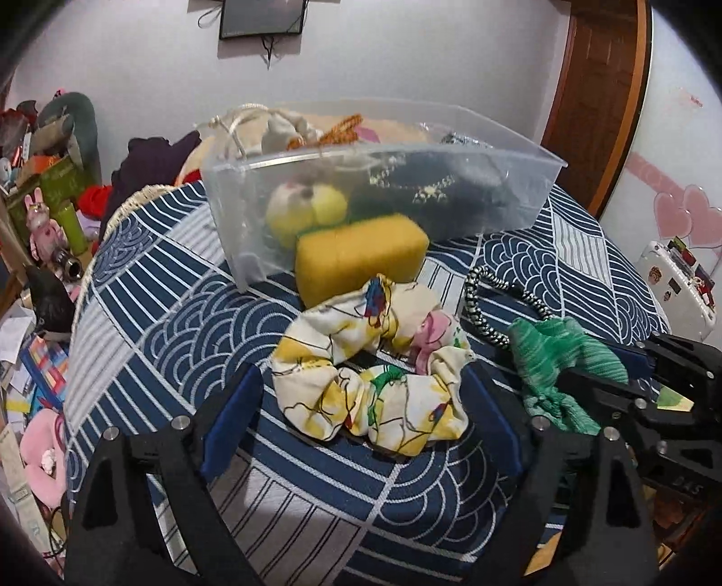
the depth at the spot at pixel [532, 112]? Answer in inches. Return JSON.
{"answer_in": 61.4}

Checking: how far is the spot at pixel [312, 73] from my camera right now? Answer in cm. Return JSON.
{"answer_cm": 108.4}

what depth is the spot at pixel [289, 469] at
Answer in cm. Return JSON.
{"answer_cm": 9.3}

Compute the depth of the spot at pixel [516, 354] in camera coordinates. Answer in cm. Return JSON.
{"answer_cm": 11.5}

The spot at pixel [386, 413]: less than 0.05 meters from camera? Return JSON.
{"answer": false}

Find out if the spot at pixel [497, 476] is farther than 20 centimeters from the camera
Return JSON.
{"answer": false}

